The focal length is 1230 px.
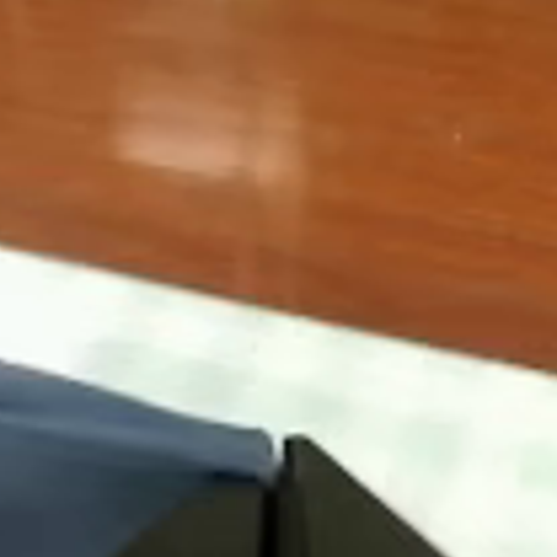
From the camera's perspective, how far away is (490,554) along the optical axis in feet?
2.504

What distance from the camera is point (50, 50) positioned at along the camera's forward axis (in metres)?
1.107

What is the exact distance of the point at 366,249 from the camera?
0.933 metres

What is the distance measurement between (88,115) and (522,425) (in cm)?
46.0

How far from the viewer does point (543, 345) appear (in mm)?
867

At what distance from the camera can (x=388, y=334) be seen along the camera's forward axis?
88.0cm

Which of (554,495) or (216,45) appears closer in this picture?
(554,495)

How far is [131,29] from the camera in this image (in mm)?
1124

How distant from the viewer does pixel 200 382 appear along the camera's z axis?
2.806 ft

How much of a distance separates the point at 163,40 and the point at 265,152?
181mm

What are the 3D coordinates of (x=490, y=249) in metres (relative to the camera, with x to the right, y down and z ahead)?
(0.160, -0.022, 0.929)

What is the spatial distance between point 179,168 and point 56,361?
210 millimetres

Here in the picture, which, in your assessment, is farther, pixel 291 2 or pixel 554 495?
pixel 291 2

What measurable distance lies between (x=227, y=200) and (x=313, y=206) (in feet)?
0.224

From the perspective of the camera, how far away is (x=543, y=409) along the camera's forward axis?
0.830 meters

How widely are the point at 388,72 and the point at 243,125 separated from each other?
0.141 meters

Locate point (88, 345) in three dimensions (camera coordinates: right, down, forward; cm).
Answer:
(-13.6, 4.8, 88.1)

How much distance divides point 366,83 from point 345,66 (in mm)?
29

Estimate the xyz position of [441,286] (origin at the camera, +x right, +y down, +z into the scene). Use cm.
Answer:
(12.0, 0.6, 90.5)

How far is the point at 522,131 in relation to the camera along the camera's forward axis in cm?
101.5
